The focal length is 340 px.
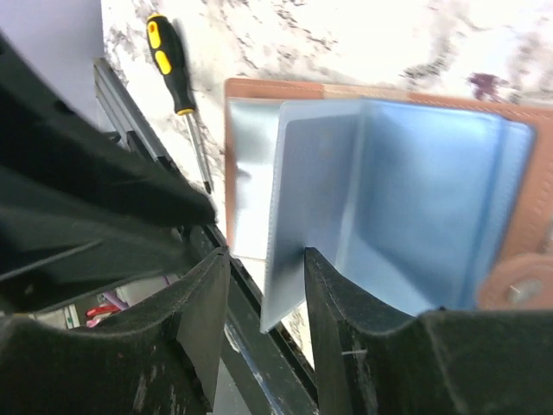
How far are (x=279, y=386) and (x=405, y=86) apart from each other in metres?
0.26

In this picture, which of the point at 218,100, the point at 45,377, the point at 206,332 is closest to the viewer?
the point at 45,377

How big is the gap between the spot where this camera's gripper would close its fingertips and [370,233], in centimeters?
4.9

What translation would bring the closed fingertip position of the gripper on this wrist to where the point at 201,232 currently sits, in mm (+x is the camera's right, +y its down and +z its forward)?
(-77, 4, 211)

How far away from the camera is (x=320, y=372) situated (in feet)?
0.28

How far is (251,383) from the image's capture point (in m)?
0.34

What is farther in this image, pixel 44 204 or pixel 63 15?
pixel 63 15

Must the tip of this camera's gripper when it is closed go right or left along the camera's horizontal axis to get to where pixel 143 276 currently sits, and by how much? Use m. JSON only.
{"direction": "left", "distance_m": 0.052}

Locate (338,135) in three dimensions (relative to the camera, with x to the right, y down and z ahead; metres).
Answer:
(0.025, -0.031, 0.141)

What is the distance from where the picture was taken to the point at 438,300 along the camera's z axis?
5.40 inches

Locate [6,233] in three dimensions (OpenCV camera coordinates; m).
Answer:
(-0.106, 0.009, 0.130)

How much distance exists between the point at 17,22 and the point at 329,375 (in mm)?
627

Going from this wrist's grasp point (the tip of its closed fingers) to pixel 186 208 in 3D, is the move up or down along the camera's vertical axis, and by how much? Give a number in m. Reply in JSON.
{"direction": "up", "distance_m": 0.020}

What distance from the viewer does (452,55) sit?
12.2 centimetres

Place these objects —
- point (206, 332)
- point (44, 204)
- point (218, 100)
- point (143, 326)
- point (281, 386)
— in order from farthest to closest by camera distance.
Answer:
point (281, 386)
point (218, 100)
point (44, 204)
point (206, 332)
point (143, 326)

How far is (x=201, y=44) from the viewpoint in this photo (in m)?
0.27

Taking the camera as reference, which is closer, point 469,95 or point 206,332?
point 206,332

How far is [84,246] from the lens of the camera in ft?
0.43

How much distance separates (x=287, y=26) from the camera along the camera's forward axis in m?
0.19

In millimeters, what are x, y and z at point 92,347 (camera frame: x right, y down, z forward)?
(-25, 18, 44)

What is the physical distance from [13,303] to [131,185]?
0.07 metres

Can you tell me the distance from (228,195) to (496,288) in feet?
0.47

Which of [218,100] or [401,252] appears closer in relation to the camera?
[401,252]

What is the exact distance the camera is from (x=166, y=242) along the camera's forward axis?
13.2cm

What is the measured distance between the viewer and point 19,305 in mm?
142

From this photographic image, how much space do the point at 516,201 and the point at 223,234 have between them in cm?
24.7

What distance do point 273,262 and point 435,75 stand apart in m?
0.10
